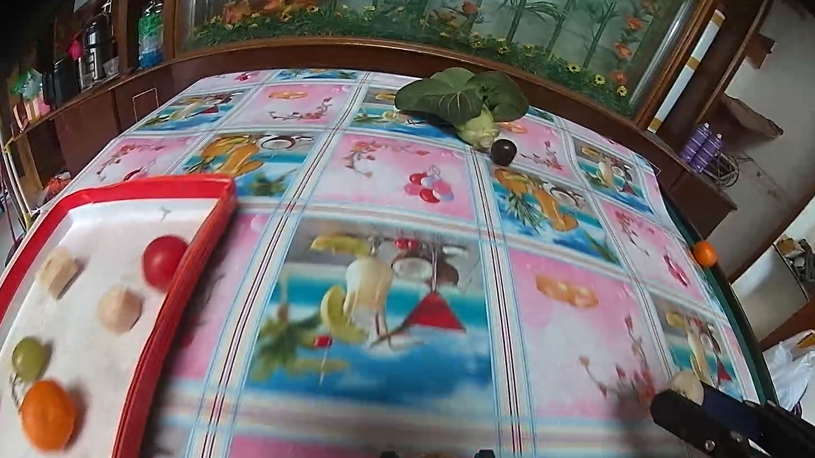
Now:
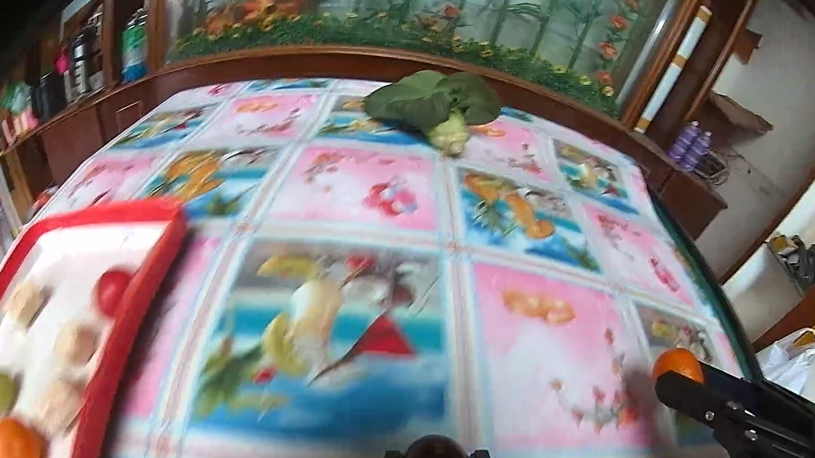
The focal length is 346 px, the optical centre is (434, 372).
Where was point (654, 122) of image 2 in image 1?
[666, 122]
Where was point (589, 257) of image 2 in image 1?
[610, 250]
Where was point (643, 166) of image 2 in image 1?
[656, 165]
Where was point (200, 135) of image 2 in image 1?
[233, 119]
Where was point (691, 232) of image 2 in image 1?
[701, 231]
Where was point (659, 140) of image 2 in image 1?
[671, 140]
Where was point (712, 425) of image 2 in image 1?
moved
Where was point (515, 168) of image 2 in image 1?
[540, 164]
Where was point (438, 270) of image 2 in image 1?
[478, 254]
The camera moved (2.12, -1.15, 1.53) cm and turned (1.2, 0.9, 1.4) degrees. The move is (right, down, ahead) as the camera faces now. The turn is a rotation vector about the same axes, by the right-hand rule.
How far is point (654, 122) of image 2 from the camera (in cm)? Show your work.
Match in image 1: (666, 122)
Lens distortion: too large to triangulate
Depth by eye ≈ 96.5 cm
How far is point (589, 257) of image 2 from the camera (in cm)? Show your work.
Match in image 1: (610, 250)
Lens distortion: too large to triangulate
Depth by eye ≈ 26.4 cm
